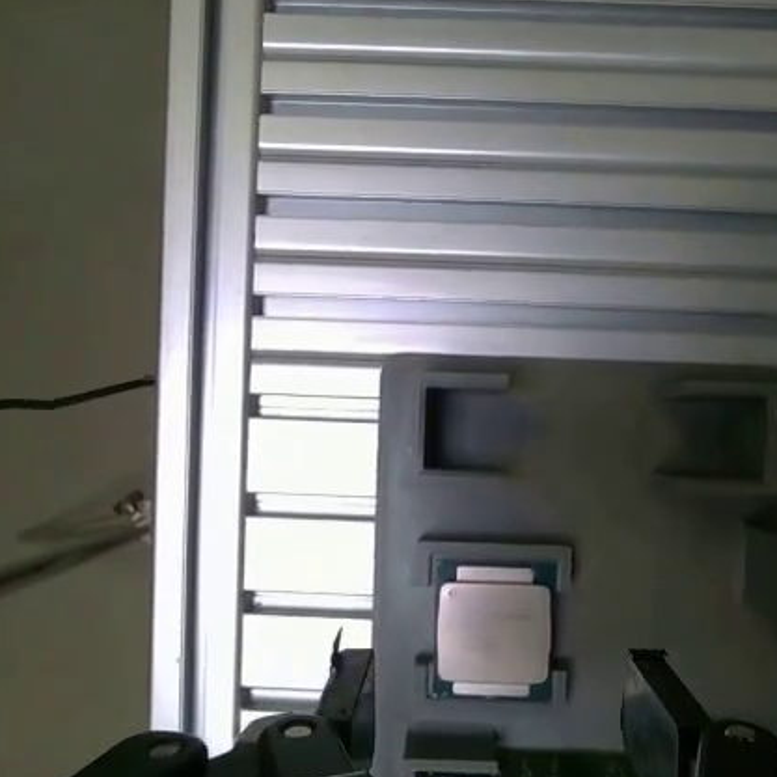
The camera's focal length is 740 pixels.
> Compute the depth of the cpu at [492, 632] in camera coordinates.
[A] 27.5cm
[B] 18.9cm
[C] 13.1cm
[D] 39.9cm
A
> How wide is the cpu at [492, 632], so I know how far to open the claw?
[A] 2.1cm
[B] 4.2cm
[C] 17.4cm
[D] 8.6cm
B
